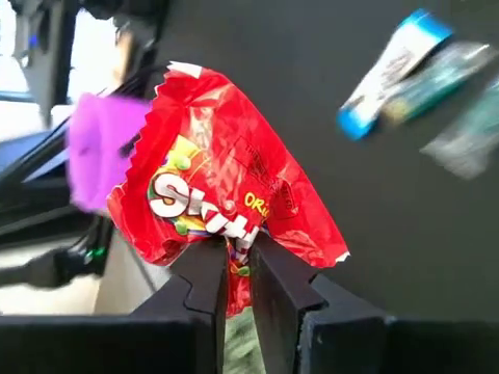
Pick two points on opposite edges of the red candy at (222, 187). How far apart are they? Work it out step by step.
Physical size ≈ 5.3 cm
Edge pixels: (138, 251), (282, 143)
Size in the image = √((282 - 138)² + (251 - 143)²) = 180 px
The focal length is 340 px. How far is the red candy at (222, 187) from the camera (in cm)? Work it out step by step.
Distance from the camera = focal length × physical size / size in the image = 340 × 5.3 / 180 = 10.0 cm
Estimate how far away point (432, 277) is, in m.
0.258
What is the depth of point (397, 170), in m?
0.275
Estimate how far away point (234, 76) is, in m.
0.423
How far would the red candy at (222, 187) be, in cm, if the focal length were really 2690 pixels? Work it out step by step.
Distance from the camera = focal length × physical size / size in the image = 2690 × 5.3 / 180 = 79.2 cm
